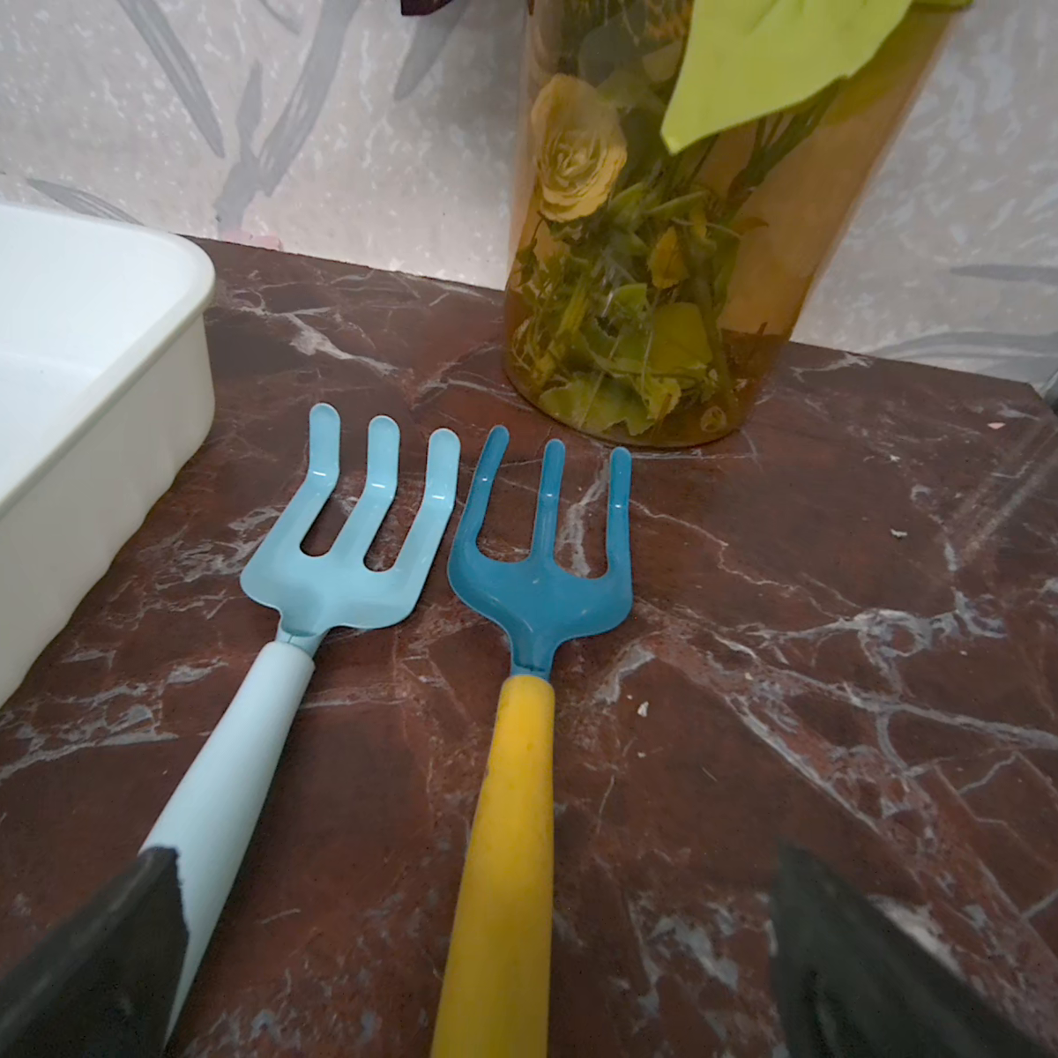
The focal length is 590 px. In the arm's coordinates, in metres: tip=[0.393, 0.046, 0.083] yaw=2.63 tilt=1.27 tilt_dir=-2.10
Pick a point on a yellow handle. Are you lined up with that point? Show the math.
Yellow handle: pixel (492, 1011)
Spot straight below the gripper: (454, 968)
Error right in the picture ≈ 0.009 m
Error up in the picture ≈ -0.008 m
Picture right, in the arm's axes = (cos(yaw), sin(yaw)) = (cos(2.63), sin(2.63)) = (-0.872, 0.490)
Picture up, in the arm's axes = (-sin(yaw), cos(yaw)) = (-0.490, -0.872)
Move = error right × picture right + error up × picture up = 0.009 × (-0.872, 0.490) + (-0.008) × (-0.490, -0.872) = (-0.004, 0.011) m
Goal = tip + move = (0.393, 0.046) + (-0.004, 0.011) = (0.389, 0.057) m
Length of the move = √((-0.004)² + 0.011²) = 0.012 m
Lined up (within 0.02 m)? 0.012 < 0.02, so yes
